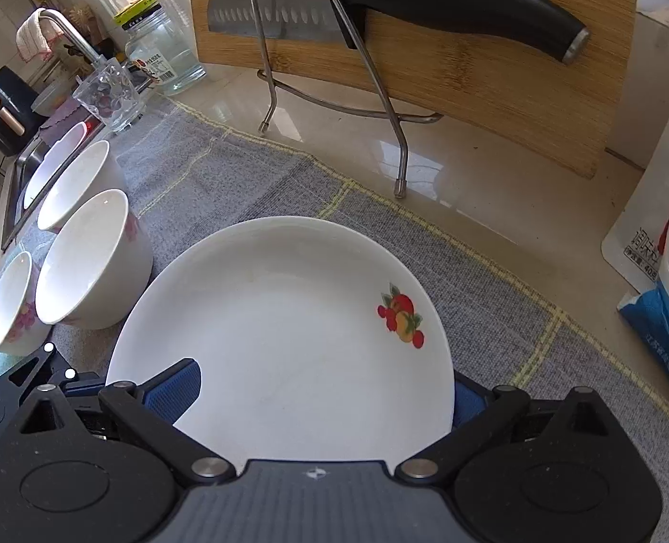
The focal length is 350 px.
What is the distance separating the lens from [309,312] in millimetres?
185

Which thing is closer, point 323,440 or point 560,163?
point 560,163

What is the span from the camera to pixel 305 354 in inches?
7.01

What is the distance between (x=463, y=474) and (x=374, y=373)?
111mm

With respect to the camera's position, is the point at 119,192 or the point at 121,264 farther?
the point at 119,192

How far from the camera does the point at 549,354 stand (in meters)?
0.141

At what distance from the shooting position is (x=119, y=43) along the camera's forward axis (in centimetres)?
72.7

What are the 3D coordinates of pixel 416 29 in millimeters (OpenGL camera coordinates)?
(40, 116, -138)

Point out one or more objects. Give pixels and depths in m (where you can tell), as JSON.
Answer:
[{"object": "bamboo cutting board", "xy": [431, 63], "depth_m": 0.146}, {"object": "stone counter", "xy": [352, 156], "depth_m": 0.238}, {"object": "sink", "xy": [23, 165], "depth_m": 0.739}, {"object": "black-handled knife", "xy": [377, 5], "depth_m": 0.129}, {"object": "faucet", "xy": [75, 34], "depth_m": 0.464}, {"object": "glass jar", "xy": [161, 51]}]

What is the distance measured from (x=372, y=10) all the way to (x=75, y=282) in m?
0.267

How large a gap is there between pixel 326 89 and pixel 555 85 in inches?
8.93

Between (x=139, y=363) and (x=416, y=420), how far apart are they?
0.508 ft

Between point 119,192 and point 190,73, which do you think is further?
point 190,73

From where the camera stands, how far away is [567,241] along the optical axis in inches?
6.45

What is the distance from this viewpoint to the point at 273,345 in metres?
0.186

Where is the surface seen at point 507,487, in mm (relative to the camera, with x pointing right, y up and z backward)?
(30, -36, -47)

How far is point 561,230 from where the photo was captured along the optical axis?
6.62 inches

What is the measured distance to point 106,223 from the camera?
231mm
